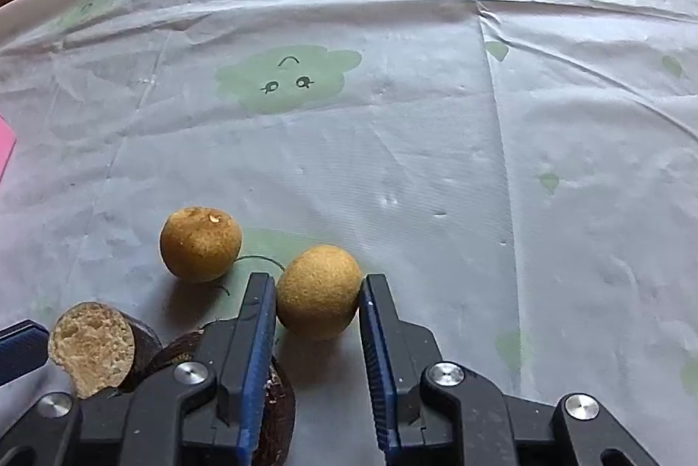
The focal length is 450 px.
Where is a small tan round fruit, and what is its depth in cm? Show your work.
Pixel: (198, 240)
Opposite edges: (160, 240), (239, 250)
Size in the image = sqrt((239 - 160)**2 + (250 - 240)**2) = 80 px
Real size ~ 2.6 cm
Distance = focal length * real size / size in the image = 450 * 2.6 / 80 = 14.6 cm
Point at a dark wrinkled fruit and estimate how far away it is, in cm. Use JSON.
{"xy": [271, 453], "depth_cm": 9.8}
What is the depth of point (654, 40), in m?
0.174
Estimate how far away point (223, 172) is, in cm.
17.8
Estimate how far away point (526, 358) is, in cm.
11.4
